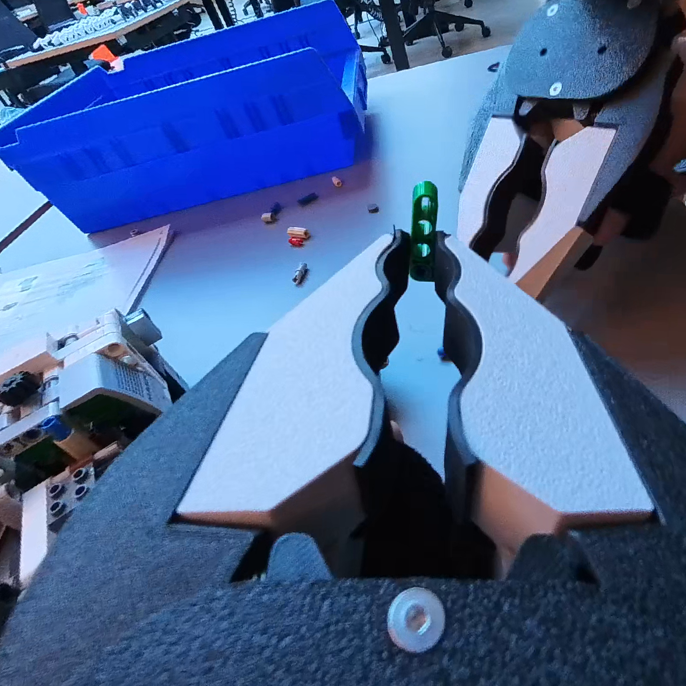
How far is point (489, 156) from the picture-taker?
0.213m

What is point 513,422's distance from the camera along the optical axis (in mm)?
75

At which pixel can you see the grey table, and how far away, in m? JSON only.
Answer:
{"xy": [239, 276], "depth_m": 0.347}

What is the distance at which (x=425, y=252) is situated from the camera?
0.134 meters

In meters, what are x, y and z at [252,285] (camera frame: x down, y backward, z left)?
(-0.042, -0.333, 0.056)

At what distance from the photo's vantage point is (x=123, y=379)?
0.701ft

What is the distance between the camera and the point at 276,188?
429 millimetres

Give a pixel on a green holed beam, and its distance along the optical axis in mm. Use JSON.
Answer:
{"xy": [423, 230], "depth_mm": 133}

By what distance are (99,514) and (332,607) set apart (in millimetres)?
36

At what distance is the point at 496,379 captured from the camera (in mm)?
83

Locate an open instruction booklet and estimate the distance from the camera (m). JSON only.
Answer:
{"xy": [62, 276], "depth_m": 0.433}

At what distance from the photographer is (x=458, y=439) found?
74 mm

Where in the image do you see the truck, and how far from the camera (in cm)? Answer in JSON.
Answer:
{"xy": [62, 410], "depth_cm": 19.9}

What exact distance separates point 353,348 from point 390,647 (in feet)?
0.169

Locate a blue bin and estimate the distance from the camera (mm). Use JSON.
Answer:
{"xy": [203, 123], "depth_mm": 389}

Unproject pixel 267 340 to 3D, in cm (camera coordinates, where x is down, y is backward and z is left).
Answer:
(-0.1, -9.9, 1.3)

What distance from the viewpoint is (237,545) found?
67mm

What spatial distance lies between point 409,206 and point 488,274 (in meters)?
0.244
